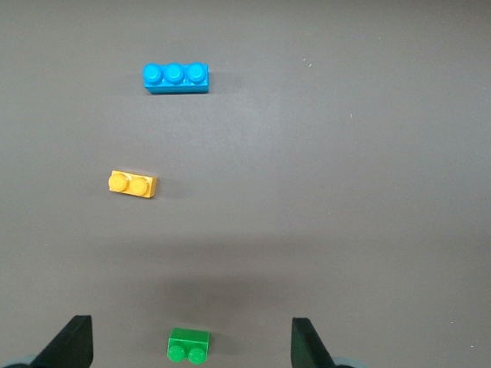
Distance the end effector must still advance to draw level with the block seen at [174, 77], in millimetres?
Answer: 335 millimetres
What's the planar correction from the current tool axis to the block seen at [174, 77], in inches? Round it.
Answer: 2 inches left / 8 inches up
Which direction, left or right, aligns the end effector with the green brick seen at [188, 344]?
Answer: left
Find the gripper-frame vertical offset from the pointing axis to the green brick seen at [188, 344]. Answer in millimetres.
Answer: 200 millimetres down
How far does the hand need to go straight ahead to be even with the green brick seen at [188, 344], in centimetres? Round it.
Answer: 35 centimetres
